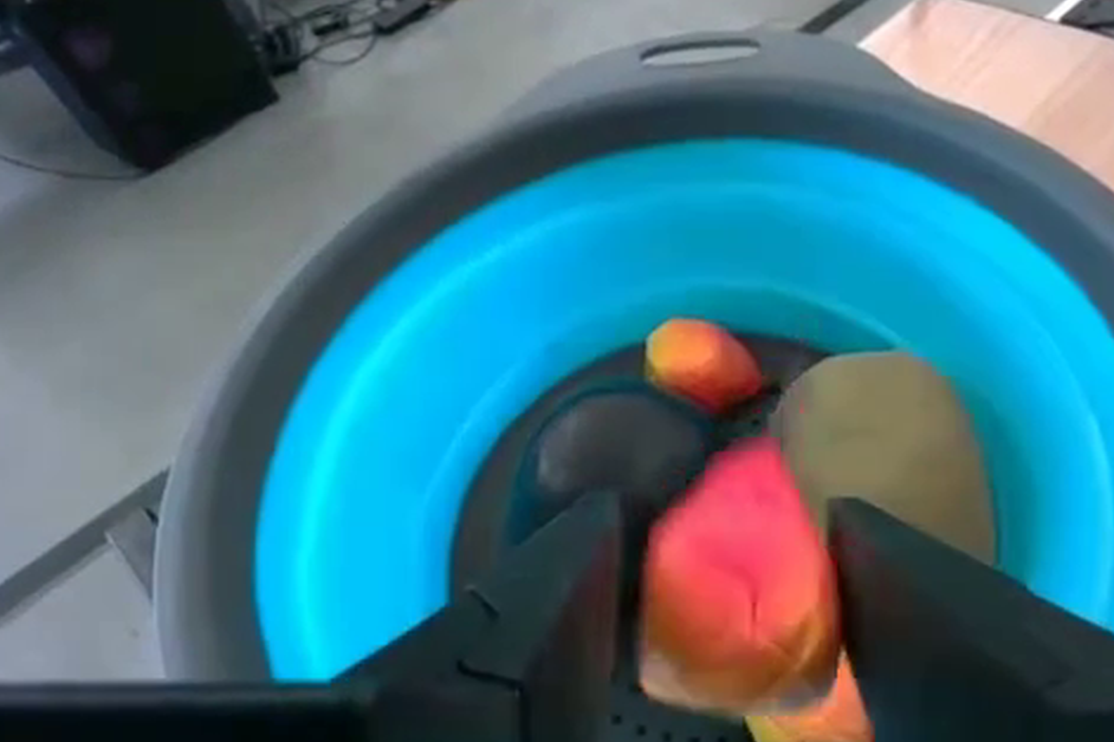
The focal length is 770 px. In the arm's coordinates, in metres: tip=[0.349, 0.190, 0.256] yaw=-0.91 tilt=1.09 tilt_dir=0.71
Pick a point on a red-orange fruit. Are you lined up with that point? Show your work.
Red-orange fruit: at (734, 587)
Going straight down, the gripper lands at: (725, 526)
Offset right in the image ≈ 0.001 m
Offset up in the image ≈ -0.016 m
Image right, in the arm's axes = (cos(yaw), sin(yaw)) = (cos(-0.91), sin(-0.91)) = (0.614, -0.790)
Image up, in the arm's axes = (-sin(yaw), cos(yaw)) = (0.790, 0.614)
Move = offset right × image right + offset up × image up = 0.001 × (0.614, -0.790) + (-0.016) × (0.790, 0.614) = (-0.012, -0.011) m
Target = tip + move = (0.349, 0.190) + (-0.012, -0.011) = (0.337, 0.179) m
Distance to move = √((-0.012)² + (-0.011)²) = 0.016 m
Lined up (within 0.02 m)? 0.016 < 0.02, so yes
